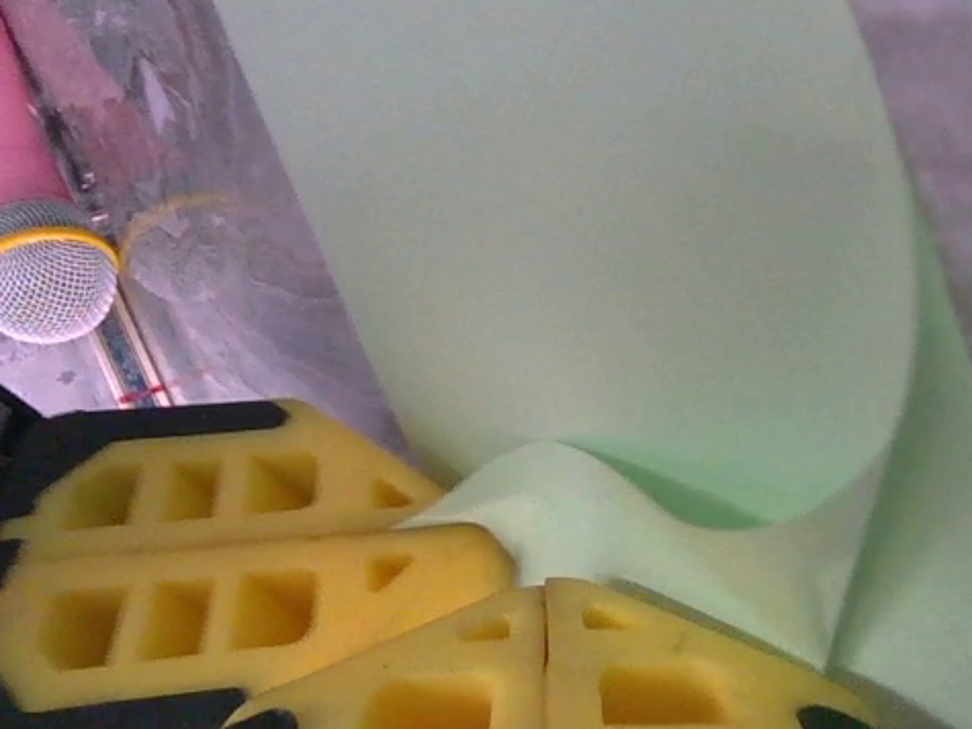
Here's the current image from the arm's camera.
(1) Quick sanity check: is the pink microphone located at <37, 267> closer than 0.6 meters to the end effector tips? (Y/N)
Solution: Y
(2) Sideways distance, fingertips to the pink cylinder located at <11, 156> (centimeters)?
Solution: left 21.1 centimeters
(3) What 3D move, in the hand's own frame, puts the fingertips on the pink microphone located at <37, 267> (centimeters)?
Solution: left 18.4 centimeters / down 3.4 centimeters / forward 20.2 centimeters
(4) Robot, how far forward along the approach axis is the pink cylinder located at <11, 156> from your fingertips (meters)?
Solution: roughly 0.245 meters
